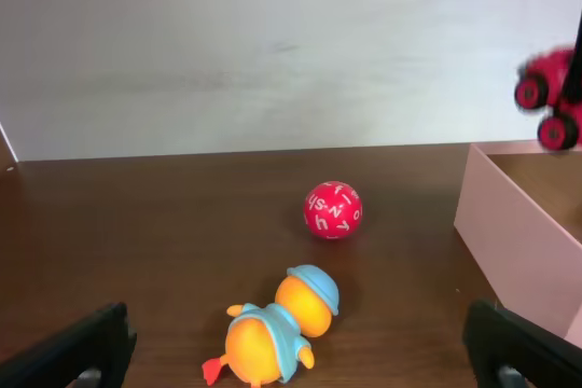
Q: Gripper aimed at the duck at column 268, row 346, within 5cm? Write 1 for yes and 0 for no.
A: 0
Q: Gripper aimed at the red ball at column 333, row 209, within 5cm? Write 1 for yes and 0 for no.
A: 0
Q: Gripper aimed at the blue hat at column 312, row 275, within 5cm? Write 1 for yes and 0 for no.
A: 0
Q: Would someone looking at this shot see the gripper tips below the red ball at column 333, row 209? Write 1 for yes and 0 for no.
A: 1.
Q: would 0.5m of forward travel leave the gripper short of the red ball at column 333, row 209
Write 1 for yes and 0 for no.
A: 0
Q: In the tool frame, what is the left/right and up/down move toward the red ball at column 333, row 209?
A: Go 3.4cm right and 10.4cm down.
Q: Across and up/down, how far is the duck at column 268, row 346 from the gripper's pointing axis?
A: The gripper should go 2.2cm left and 12.5cm down.
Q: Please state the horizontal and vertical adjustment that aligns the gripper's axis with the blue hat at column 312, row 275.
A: Go 0.9cm right and 11.4cm down.
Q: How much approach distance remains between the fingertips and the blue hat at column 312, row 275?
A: Looks like 15.9cm.
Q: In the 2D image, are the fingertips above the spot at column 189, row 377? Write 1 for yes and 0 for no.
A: 1.
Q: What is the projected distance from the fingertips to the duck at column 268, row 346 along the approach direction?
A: I'd say 9.7cm.
